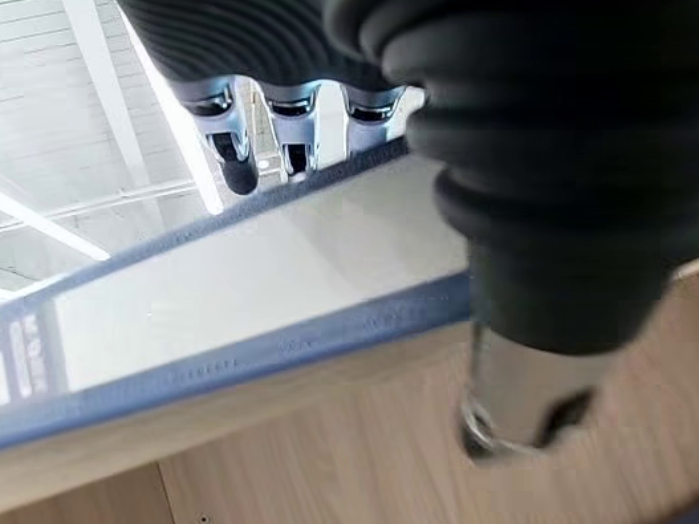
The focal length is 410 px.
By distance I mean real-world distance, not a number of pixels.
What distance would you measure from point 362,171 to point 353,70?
0.022 m

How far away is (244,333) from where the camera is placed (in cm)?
10.3

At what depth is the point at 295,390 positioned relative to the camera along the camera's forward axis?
0.126 metres

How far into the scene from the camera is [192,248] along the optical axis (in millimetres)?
110

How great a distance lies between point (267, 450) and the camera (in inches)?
16.25

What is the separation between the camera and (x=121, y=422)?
0.117 m

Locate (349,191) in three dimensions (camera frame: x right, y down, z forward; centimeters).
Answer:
(0.0, -1.7, 10.3)

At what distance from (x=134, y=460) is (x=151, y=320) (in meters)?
0.060

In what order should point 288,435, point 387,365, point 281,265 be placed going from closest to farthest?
point 281,265 → point 387,365 → point 288,435

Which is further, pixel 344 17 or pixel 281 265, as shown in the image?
pixel 281 265

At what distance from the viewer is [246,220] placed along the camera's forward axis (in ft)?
0.356

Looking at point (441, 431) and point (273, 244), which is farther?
point (441, 431)

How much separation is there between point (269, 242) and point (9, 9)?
8.594ft

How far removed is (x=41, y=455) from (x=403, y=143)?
14.0 cm

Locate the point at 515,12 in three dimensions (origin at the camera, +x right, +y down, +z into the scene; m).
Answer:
(0.018, -0.027, 0.049)

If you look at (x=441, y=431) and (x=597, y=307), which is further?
(x=441, y=431)

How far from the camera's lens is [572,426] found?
0.075 metres

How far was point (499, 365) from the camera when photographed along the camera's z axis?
7.2 cm

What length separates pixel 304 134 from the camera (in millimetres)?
154

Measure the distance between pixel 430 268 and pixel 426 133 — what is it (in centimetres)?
3.9

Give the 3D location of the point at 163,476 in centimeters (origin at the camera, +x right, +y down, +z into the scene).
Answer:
(-18.3, 21.1, 38.0)

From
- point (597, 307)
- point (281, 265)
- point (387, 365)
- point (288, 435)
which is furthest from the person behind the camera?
point (288, 435)

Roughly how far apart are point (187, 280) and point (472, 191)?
7.7 centimetres
